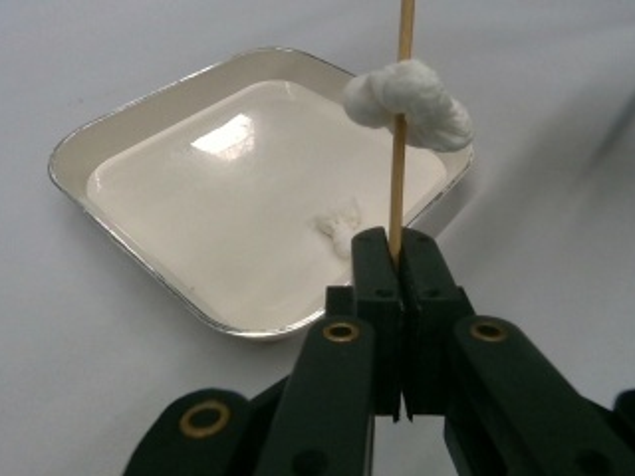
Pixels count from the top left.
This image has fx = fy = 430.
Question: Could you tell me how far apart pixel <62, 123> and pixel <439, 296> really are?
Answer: 236 millimeters

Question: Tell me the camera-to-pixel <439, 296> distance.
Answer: 76 millimeters

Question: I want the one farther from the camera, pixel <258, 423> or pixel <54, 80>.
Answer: pixel <54, 80>

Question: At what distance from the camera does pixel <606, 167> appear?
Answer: 215 millimeters

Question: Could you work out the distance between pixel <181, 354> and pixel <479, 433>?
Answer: 113 millimeters

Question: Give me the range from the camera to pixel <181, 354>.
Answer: 151 millimeters

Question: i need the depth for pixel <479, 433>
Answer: 64 millimeters

